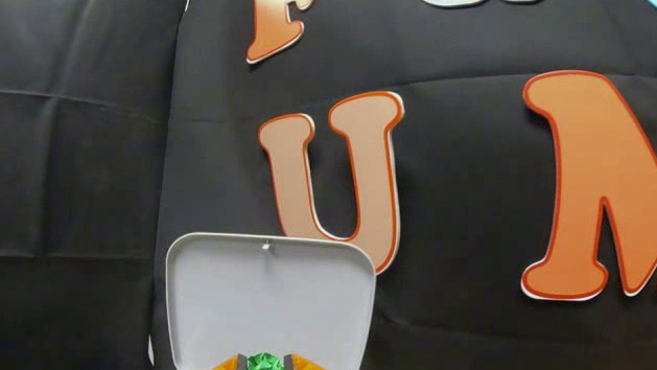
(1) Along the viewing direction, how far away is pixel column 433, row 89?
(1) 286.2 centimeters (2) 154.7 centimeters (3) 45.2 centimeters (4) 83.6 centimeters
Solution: 3
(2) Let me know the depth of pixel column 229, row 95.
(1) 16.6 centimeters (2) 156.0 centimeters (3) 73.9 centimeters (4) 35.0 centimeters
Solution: 3
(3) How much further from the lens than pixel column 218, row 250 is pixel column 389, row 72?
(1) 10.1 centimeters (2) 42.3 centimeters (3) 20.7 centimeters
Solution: 3
